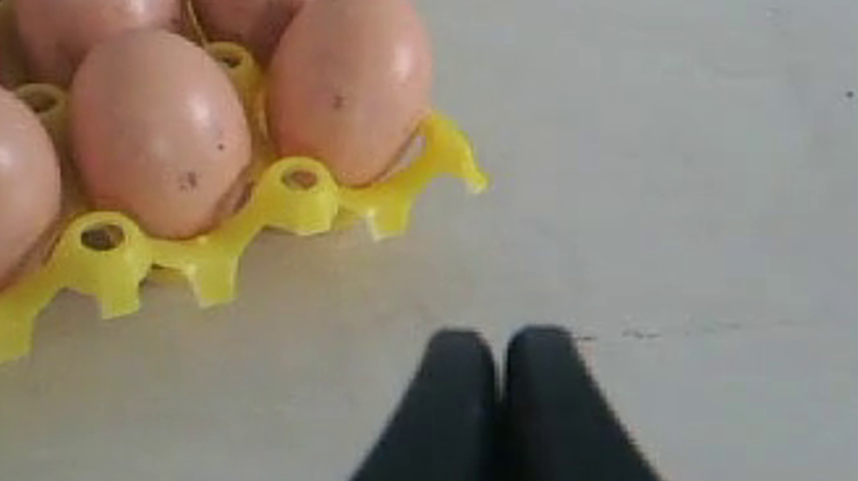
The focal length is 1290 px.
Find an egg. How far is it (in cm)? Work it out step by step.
Position in the image: (163, 124)
Opposite edges: (160, 32), (160, 236)
Size in the image = 236 − 32 = 204 px
Actual size ≈ 4.8 cm
Distance = focal length × actual size ÷ size in the image = 1290 × 4.8 ÷ 204 = 30.4 cm
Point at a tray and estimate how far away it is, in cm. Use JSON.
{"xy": [309, 202], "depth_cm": 30.4}
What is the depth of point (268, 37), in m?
0.357
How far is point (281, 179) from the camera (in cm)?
30.9
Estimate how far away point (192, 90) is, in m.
0.297
